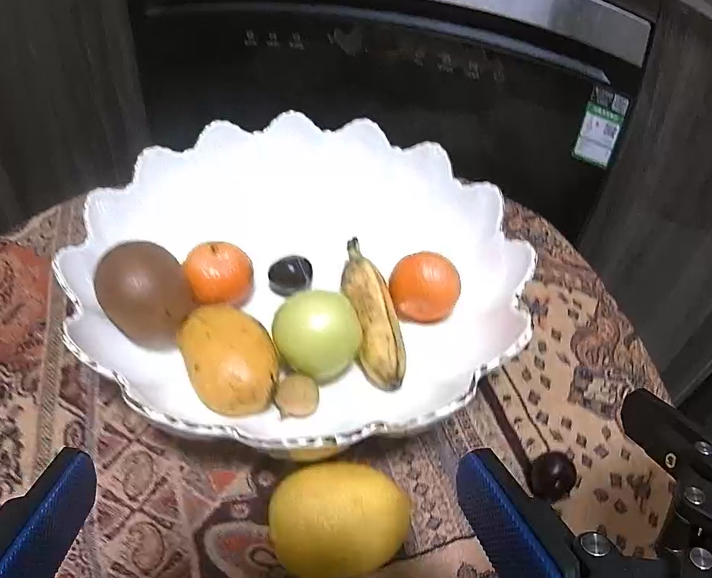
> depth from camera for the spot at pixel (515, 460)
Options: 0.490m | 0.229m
0.229m
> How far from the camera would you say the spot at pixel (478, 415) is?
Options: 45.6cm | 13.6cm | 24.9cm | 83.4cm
24.9cm
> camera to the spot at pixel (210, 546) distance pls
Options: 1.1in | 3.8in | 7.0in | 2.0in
7.0in
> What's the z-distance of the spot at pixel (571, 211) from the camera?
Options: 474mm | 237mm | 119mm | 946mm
474mm
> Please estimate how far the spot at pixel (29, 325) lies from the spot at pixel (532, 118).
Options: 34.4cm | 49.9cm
49.9cm
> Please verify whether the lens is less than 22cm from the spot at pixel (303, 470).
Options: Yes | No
Yes
